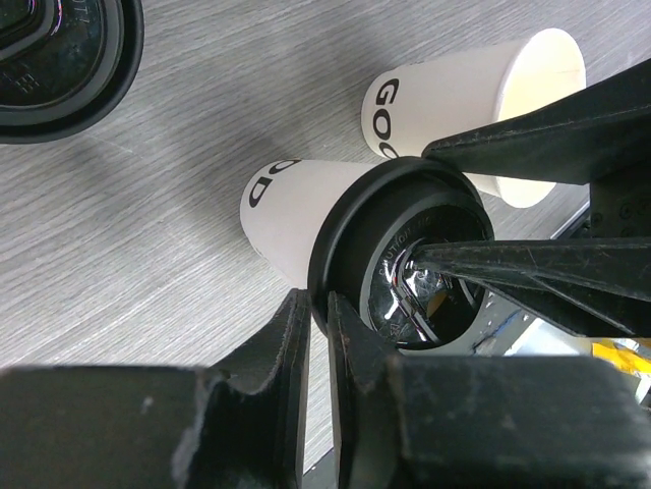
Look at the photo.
Question: Estimate how far the cup at (421,104) sits to the left or right of the gripper tips. Report lengths in centimetres.
Answer: right: 5.7

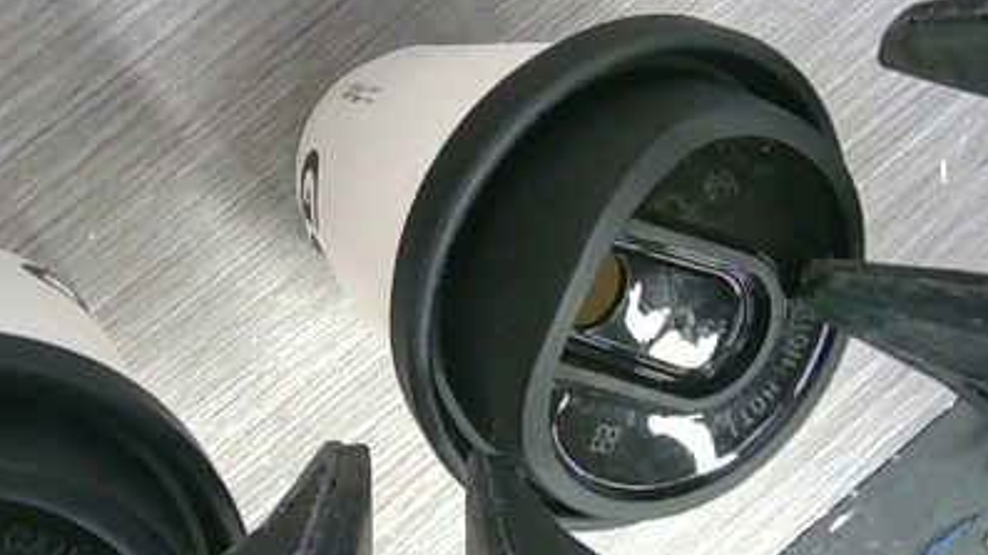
Question: Estimate how far the black lid at (653,170) sits to the left or right of the gripper tips. Report lengths in centimetres.
Answer: right: 3.3

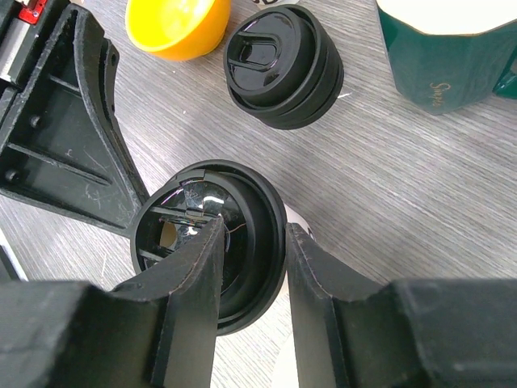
Question: Estimate how far the teal mug at (451,48) sits to the left or right of the gripper tips. Report lengths in centimetres.
Answer: right: 8.8

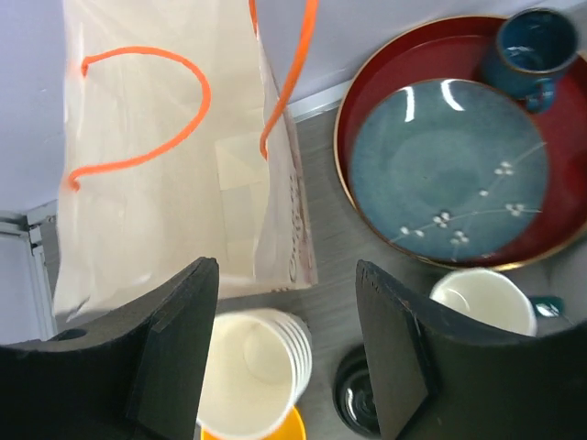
Question: Estimate how far the dark teal mug at (533,52) sits to the left or right of the gripper tips. Report lengths in centimetres.
Answer: right: 28.0

